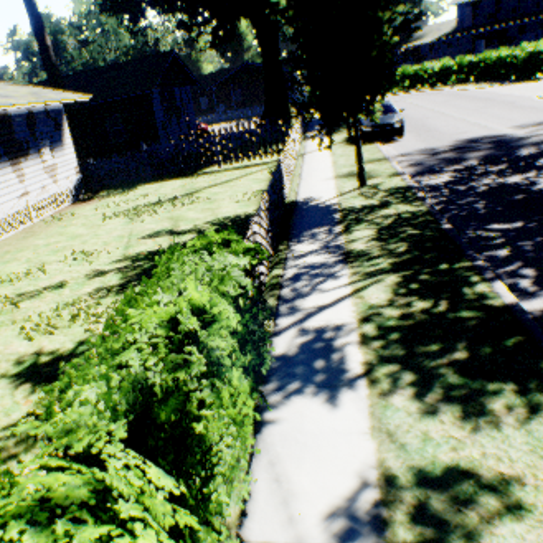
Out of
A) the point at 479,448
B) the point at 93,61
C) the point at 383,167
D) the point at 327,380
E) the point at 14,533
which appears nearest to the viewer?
the point at 14,533

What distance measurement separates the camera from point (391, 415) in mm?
5646

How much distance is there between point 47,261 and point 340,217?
8.03 metres

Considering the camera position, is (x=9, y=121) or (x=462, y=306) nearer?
(x=462, y=306)

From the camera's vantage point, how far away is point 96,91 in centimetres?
2982

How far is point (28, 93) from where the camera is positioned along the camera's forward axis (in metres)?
20.9

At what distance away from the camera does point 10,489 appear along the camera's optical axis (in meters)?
2.85

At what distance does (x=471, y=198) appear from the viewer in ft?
44.4

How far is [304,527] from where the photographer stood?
4369mm

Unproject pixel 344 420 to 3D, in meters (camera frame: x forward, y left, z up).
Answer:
(5.65, -0.70, -1.52)

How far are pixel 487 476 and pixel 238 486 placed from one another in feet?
6.82

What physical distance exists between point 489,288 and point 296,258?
3710mm

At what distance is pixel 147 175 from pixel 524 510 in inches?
966

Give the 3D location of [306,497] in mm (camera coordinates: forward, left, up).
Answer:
(4674, -261, -1939)

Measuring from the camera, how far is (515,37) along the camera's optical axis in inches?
2539

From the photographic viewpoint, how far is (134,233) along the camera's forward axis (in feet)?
51.2

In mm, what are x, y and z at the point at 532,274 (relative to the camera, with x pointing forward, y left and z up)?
(8816, -3859, -41)

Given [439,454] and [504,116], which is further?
[504,116]

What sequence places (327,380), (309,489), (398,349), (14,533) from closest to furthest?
(14,533) < (309,489) < (327,380) < (398,349)

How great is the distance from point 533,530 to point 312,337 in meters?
3.67

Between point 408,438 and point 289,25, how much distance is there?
47.2m

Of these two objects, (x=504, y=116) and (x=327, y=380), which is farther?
(x=504, y=116)

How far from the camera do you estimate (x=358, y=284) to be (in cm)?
905
